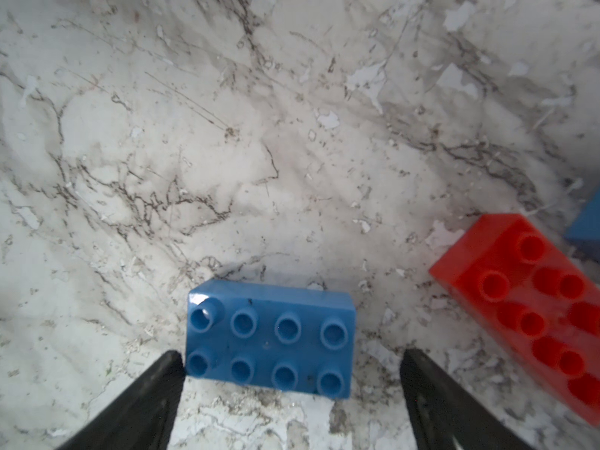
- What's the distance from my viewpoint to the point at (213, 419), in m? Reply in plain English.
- 0.115 metres or so.
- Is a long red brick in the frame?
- yes
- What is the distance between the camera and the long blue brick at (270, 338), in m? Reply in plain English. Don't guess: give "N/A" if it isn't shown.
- About 0.090 metres from the camera.
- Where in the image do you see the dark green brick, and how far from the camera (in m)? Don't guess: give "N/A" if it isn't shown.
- N/A
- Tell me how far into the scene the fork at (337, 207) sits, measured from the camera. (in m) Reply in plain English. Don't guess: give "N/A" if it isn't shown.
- N/A
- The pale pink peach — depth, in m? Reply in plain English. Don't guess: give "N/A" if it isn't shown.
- N/A
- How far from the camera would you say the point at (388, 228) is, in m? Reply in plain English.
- I'd estimate 0.109 metres.
